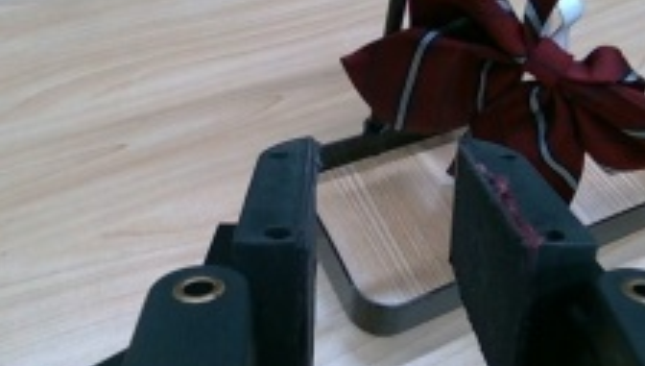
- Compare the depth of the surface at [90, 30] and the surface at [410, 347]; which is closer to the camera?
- The surface at [410, 347]
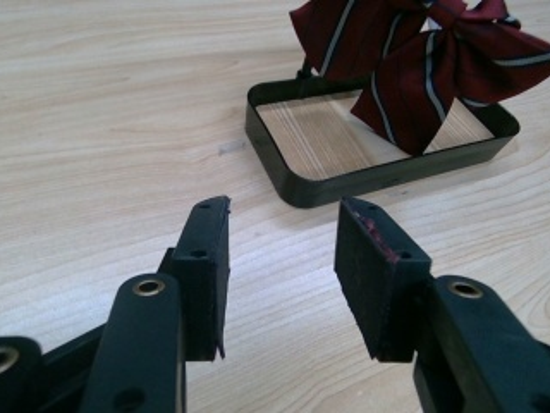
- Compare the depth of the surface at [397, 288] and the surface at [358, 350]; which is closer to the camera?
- The surface at [397, 288]
